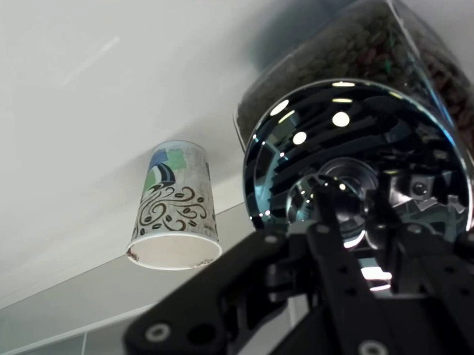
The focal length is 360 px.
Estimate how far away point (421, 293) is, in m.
0.100
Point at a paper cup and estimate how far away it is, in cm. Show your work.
Location: (173, 244)
Edge pixels: (157, 146), (177, 270)
Size in the image = sqrt((177 - 157)^2 + (270 - 146)^2) = 126 px
Actual size: about 13.1 cm
Distance from the camera = focal length * actual size / size in the image = 360 * 13.1 / 126 = 37.4 cm
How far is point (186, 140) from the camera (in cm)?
37.8
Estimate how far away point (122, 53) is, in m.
0.282
